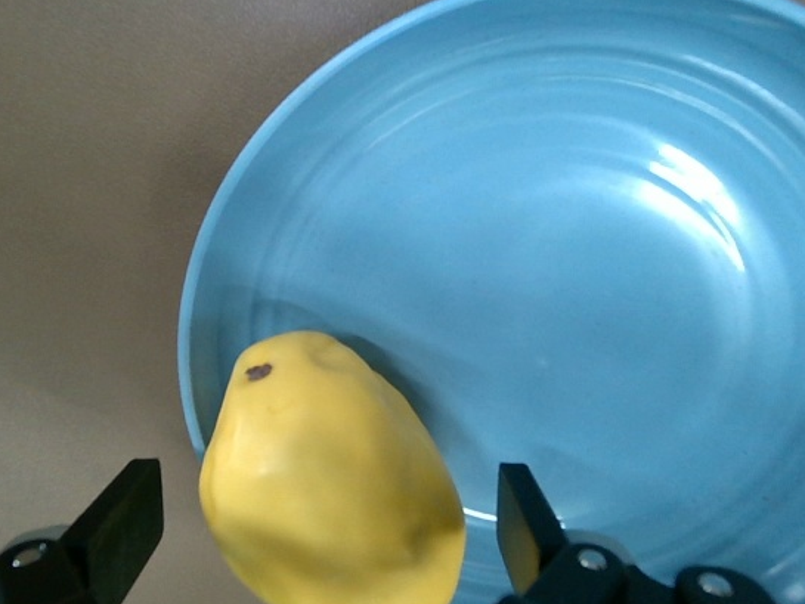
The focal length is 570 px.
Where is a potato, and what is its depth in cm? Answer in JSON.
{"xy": [333, 495], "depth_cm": 12.2}
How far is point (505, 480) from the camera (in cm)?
13.7
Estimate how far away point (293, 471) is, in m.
0.122
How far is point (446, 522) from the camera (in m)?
0.137
